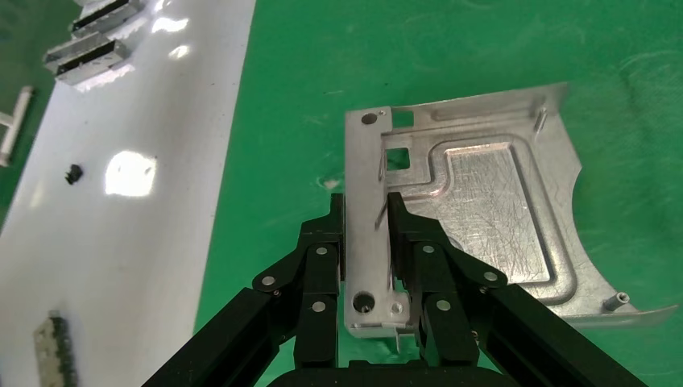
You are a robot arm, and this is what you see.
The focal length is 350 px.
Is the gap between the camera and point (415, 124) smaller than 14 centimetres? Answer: Nope
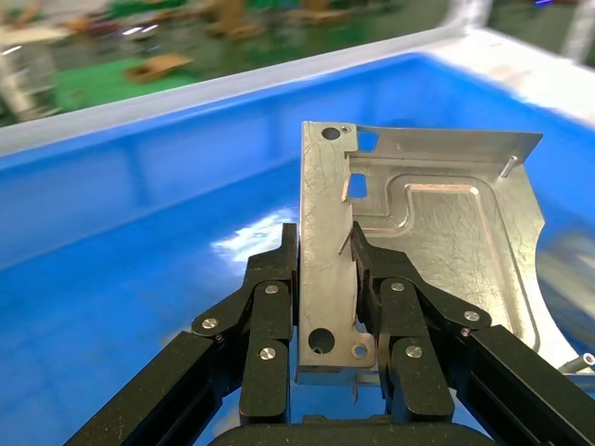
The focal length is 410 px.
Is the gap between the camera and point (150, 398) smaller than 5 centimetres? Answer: Nope
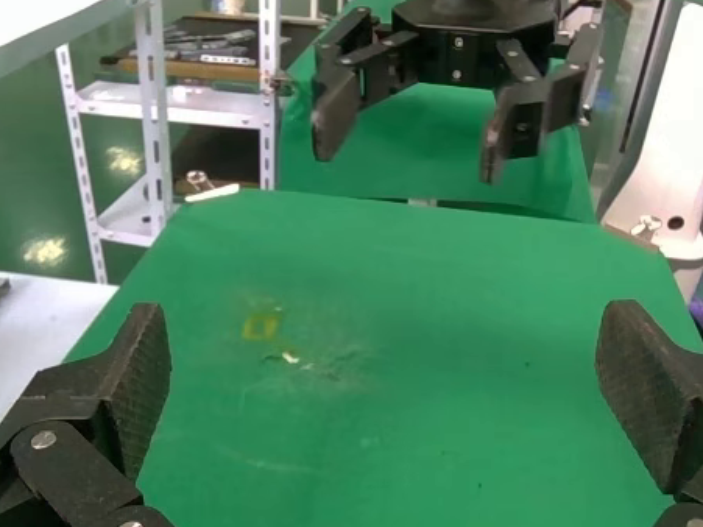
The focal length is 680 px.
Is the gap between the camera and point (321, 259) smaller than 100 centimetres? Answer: Yep
